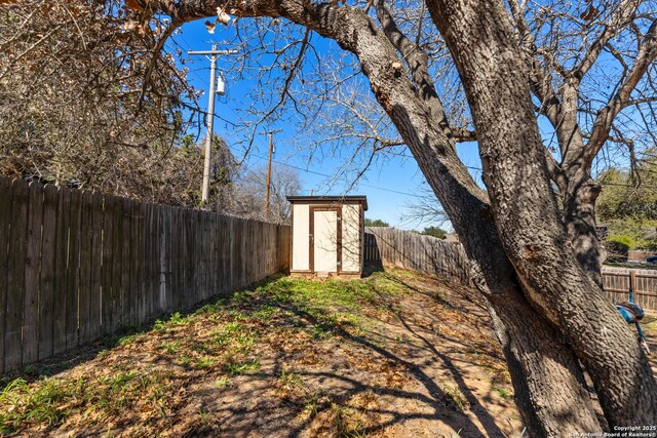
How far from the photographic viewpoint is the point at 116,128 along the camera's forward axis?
3635 mm

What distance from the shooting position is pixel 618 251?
1814 centimetres

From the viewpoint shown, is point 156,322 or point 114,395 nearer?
point 114,395

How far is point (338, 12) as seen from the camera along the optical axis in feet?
6.15

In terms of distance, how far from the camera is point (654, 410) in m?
1.21

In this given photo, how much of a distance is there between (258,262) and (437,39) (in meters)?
6.89

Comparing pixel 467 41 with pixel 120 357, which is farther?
pixel 120 357

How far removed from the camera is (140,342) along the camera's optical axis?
12.4 feet

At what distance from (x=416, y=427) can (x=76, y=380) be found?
2.97 m

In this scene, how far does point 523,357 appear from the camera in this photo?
145 cm

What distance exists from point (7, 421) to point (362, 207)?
918 cm

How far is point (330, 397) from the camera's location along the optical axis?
2762mm

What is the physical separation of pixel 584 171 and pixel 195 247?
587 cm

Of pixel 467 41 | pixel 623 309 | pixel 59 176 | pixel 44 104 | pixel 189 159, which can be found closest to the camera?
pixel 467 41

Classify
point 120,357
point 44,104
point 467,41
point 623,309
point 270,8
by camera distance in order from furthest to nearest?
point 44,104 > point 120,357 > point 623,309 > point 270,8 > point 467,41

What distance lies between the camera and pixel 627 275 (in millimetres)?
8570

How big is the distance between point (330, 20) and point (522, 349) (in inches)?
81.1

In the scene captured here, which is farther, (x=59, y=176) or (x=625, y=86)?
(x=59, y=176)

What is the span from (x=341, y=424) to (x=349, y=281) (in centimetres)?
677

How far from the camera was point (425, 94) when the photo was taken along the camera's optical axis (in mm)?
2686

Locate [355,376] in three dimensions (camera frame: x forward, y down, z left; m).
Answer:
(3.16, 1.60, -0.28)

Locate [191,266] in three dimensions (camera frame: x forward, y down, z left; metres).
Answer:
(5.80, 0.88, 2.55)

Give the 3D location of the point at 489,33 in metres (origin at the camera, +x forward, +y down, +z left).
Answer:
(1.23, -0.73, -0.63)
